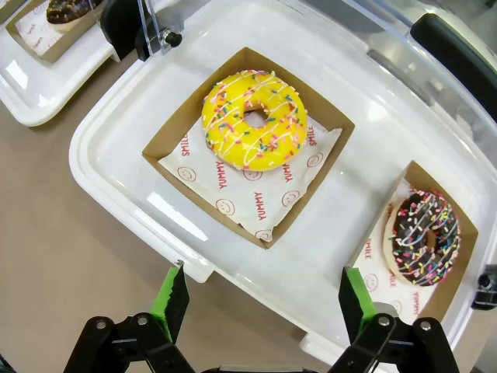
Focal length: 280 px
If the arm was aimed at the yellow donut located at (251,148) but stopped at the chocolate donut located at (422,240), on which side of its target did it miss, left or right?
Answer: right
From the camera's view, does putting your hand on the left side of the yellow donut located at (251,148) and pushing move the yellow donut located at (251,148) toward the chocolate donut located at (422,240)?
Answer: yes
